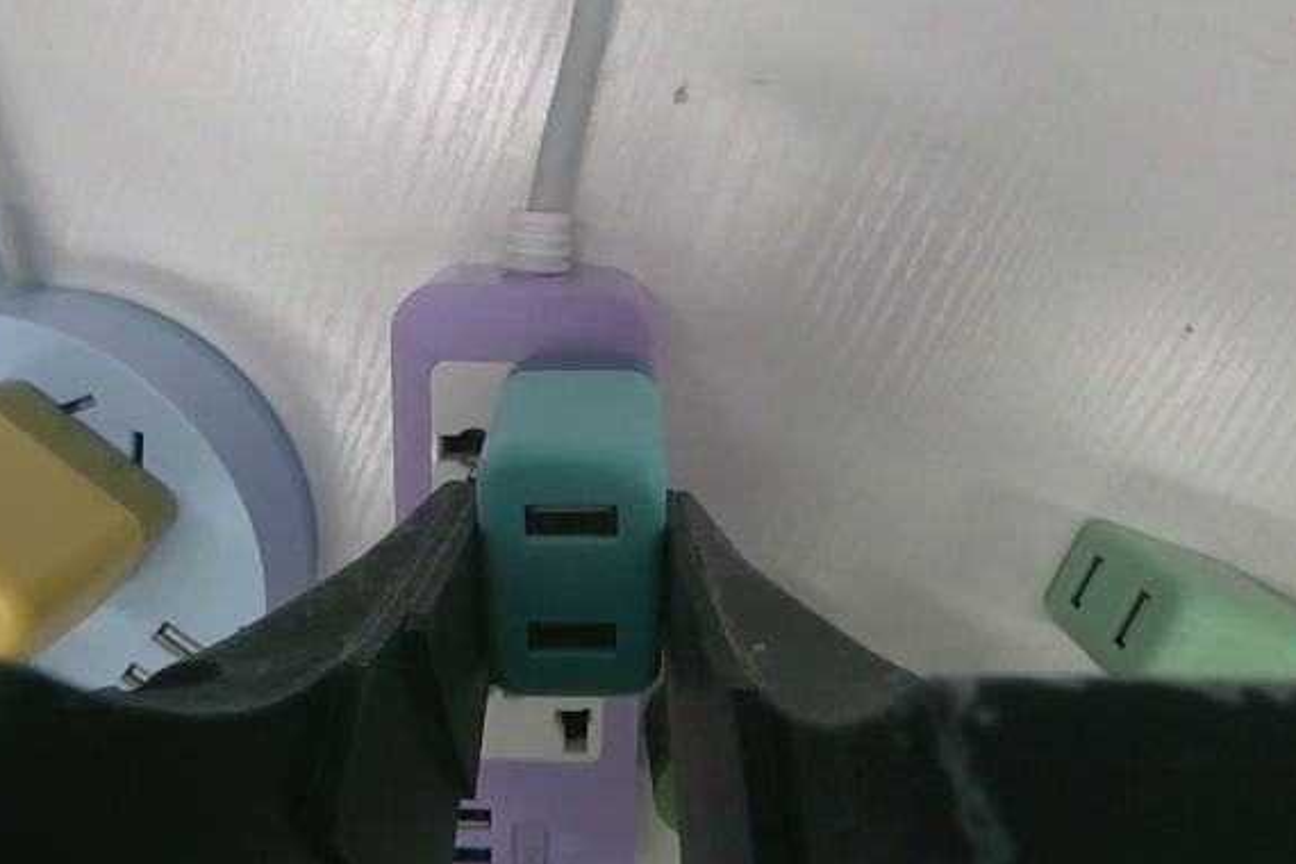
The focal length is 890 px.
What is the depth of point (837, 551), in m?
0.203
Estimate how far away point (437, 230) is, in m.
0.186
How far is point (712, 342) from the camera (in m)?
0.192
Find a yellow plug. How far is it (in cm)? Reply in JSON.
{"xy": [14, 519], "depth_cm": 13.9}
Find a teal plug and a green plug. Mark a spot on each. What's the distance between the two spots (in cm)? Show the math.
Teal plug: pixel (576, 464), depth ≈ 12.2 cm
Green plug: pixel (1151, 610), depth ≈ 17.1 cm
Offset in the image plane ≈ 11.4 cm
Depth offset = 17.1 - 12.2 = 4.9 cm
Straight-line distance = √(offset in the image plane² + depth offset²) = √(11.4² + 4.9²) = 12.4 cm
